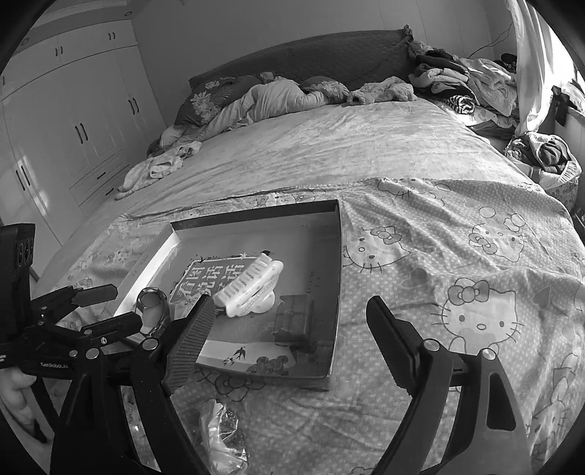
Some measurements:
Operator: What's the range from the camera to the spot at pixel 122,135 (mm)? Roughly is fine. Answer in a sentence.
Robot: The spot at pixel 122,135 is at a depth of 1778 millimeters.
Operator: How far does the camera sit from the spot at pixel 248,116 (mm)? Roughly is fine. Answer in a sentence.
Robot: Along the camera's viewing axis, the spot at pixel 248,116 is 1293 millimeters out.
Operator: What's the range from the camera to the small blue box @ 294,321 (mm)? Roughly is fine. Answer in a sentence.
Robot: The z-distance from the camera to the small blue box @ 294,321 is 177 millimeters.
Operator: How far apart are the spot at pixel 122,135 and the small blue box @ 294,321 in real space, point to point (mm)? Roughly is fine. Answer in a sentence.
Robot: The distance from the spot at pixel 122,135 to the small blue box @ 294,321 is 2762 millimeters.
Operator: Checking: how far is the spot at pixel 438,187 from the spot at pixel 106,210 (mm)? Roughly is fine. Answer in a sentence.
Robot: distance from the spot at pixel 438,187 to the spot at pixel 106,210 is roughly 1295 millimeters
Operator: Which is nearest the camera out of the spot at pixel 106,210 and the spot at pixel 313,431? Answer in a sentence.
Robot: Weighing the spot at pixel 106,210 against the spot at pixel 313,431 for camera distance, the nearer is the spot at pixel 313,431.
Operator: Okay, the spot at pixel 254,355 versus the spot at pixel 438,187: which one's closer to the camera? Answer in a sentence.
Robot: The spot at pixel 254,355 and the spot at pixel 438,187 differ in depth, and the closer of them is the spot at pixel 254,355.
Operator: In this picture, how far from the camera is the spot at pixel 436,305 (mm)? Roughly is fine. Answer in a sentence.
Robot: The distance between the lens and the spot at pixel 436,305 is 166 millimeters.
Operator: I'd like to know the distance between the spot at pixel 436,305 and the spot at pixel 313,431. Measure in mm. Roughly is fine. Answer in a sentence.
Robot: From the spot at pixel 436,305 to the spot at pixel 313,431 it is 150 millimeters.
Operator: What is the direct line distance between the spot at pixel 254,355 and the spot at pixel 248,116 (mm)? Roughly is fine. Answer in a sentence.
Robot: Between the spot at pixel 254,355 and the spot at pixel 248,116, the distance is 1457 millimeters.
